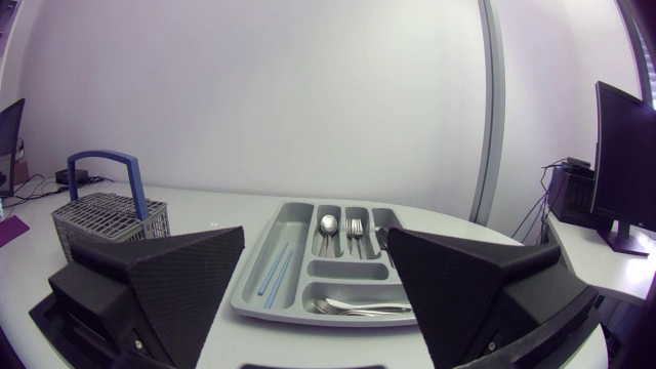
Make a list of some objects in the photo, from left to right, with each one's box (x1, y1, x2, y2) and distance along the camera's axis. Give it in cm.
1. gray cutlery tray: [231, 203, 416, 327], 30.8 cm
2. metal spoon: [319, 215, 338, 258], 53.0 cm
3. metal spoon: [325, 297, 412, 312], 28.6 cm
4. metal fork: [346, 218, 368, 259], 53.7 cm
5. metal knife: [375, 228, 396, 269], 53.2 cm

